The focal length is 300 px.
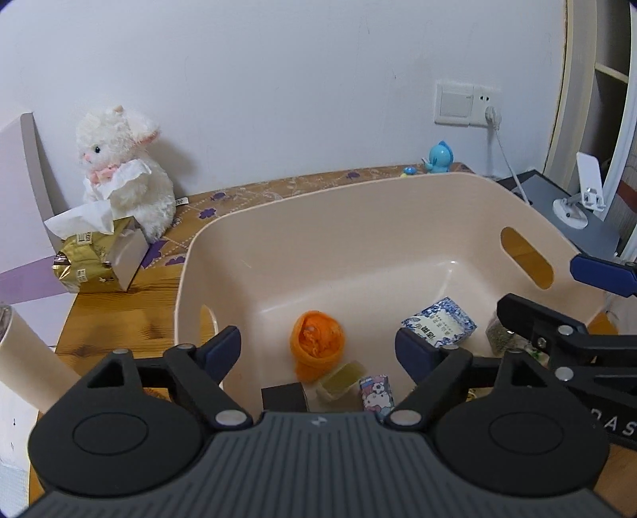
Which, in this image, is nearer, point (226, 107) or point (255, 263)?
point (255, 263)

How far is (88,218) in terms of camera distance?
0.307m

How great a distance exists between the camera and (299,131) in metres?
0.489

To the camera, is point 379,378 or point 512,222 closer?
point 379,378

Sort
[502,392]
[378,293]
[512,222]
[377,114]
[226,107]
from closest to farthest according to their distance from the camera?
[502,392] < [512,222] < [378,293] < [226,107] < [377,114]

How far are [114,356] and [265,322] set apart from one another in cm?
21.9

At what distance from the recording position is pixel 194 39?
339mm

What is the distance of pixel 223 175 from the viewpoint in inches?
20.28

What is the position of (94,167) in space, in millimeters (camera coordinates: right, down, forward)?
(-336, -135, 333)

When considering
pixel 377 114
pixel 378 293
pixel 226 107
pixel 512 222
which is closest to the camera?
pixel 512 222

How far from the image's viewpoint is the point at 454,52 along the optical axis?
0.415m

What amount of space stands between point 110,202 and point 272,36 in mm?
348

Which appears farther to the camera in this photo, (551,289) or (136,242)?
(136,242)

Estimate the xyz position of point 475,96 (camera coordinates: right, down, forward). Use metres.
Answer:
(0.316, -0.330, 0.476)

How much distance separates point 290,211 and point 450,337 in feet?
0.593

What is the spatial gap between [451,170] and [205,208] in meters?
0.471

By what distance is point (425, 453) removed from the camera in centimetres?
4.7

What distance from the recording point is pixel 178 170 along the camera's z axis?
19.20 inches

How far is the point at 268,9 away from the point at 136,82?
24.5 centimetres

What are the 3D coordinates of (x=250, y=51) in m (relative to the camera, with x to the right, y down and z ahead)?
(-0.110, -0.328, 0.377)

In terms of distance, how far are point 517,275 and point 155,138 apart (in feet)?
1.635

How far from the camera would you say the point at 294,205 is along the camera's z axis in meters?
0.252

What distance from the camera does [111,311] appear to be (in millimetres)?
316
